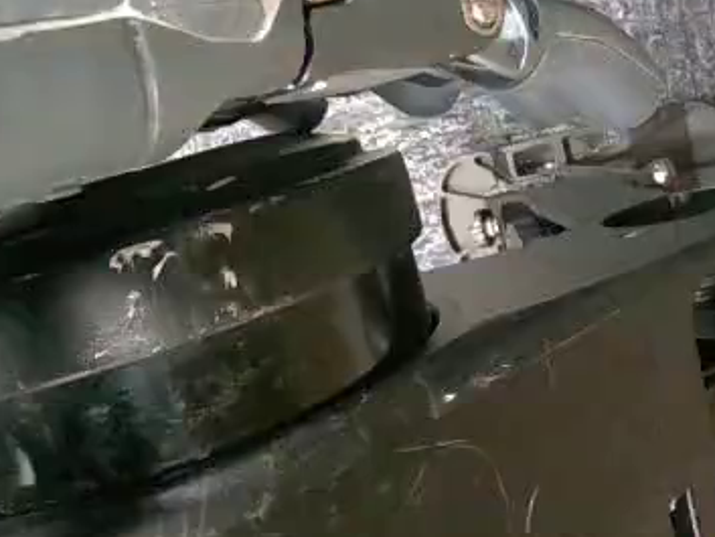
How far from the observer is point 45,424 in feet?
0.43

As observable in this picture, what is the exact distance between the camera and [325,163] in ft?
0.49

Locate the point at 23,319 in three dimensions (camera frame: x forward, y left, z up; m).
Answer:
(0.126, 0.046, -0.007)

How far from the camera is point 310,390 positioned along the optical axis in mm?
142

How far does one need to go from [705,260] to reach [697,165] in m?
0.37

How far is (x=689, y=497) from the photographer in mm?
191

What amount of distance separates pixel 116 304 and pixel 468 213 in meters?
0.50

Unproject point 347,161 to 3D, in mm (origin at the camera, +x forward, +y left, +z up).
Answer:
(152, 1, 18)

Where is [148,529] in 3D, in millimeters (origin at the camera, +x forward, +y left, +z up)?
(126, 30, -38)

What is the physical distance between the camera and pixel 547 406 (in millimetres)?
162

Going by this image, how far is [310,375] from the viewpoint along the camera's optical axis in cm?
14.2

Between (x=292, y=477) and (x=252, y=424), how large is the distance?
10mm

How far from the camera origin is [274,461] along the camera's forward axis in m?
0.13

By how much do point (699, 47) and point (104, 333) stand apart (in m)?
0.52

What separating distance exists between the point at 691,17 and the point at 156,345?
0.52m

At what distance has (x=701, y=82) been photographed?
559mm

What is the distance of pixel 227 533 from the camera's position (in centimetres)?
12.8
